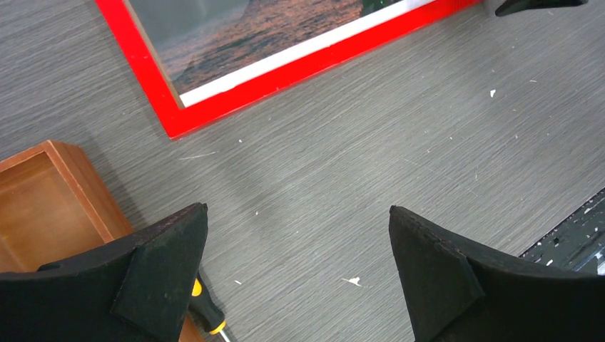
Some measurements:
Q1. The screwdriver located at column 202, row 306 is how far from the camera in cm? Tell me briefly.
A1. It's 27.4 cm away.

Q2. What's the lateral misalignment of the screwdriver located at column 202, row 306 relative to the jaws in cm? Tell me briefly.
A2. 8.6 cm left.

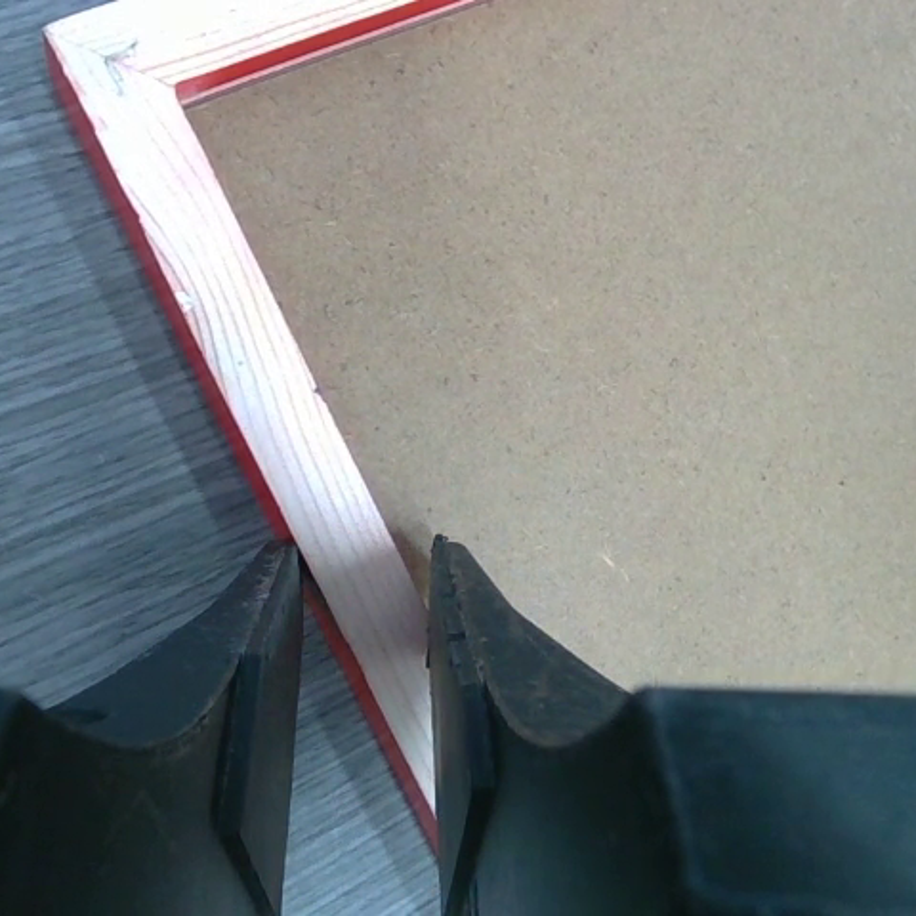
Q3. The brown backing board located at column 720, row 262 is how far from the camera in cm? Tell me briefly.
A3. It's 17.7 cm away.

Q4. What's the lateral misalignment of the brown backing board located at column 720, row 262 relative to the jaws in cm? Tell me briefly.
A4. 7.8 cm right.

